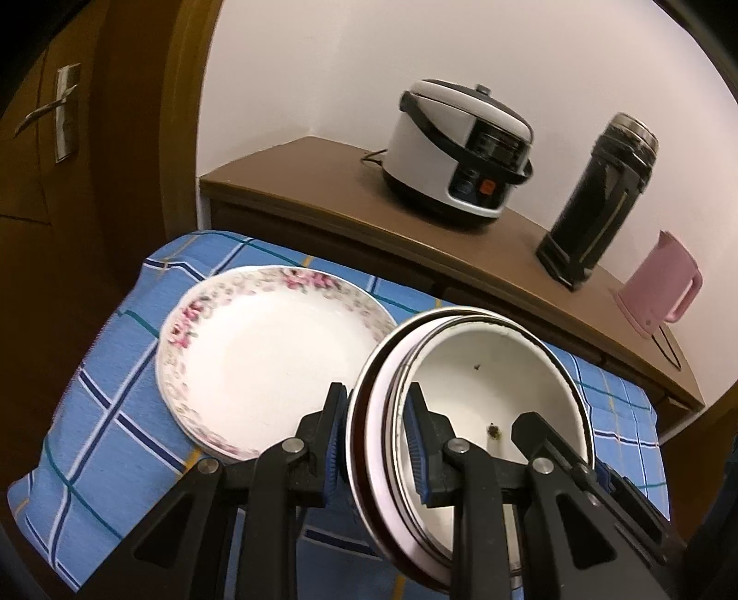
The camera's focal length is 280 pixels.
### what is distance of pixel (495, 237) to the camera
43.0 centimeters

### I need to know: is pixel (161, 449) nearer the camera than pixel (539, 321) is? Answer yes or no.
Yes

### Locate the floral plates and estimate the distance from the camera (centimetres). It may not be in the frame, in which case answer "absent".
(272, 355), 21.6 centimeters

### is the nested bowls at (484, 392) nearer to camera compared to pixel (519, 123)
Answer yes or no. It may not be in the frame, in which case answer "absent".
Yes

